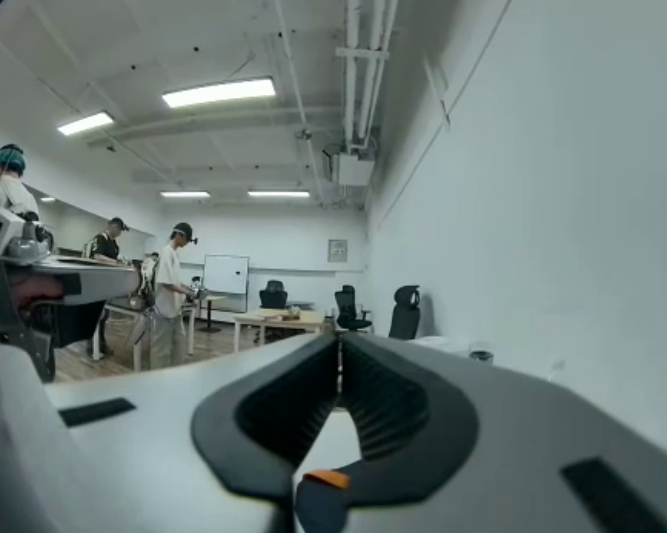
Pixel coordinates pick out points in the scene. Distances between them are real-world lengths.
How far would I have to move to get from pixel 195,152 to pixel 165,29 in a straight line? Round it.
about 2.5 metres
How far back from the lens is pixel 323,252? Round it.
about 5.2 metres
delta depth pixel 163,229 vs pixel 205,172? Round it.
about 0.8 metres
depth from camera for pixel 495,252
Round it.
about 0.8 metres
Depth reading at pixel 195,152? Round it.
about 3.7 metres
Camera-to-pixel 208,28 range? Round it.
about 1.4 metres
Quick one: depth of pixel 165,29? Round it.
about 1.3 metres
